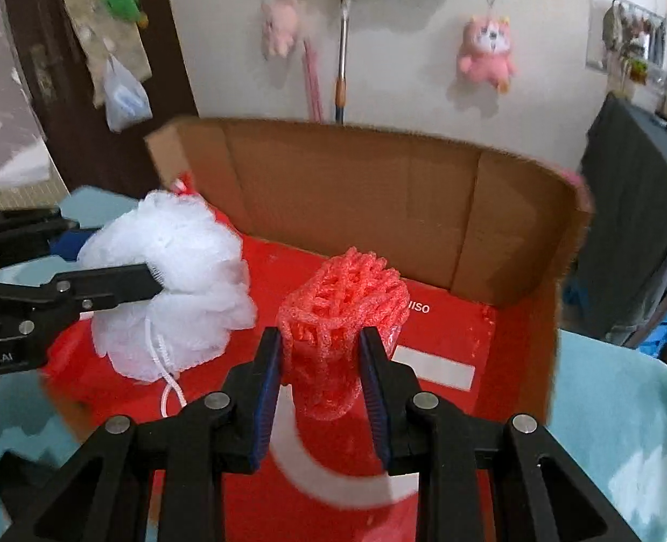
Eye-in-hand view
The picture puts point (253,90) at a depth of 51.6 inches.
The camera sees point (186,148) at a depth of 11.8 inches.
As far as I can tell, point (120,255) is 5.4 inches from the camera.
The estimated depth of point (139,213) from the camera is 5.9 inches.
The depth at point (428,365) is 9.3 inches.
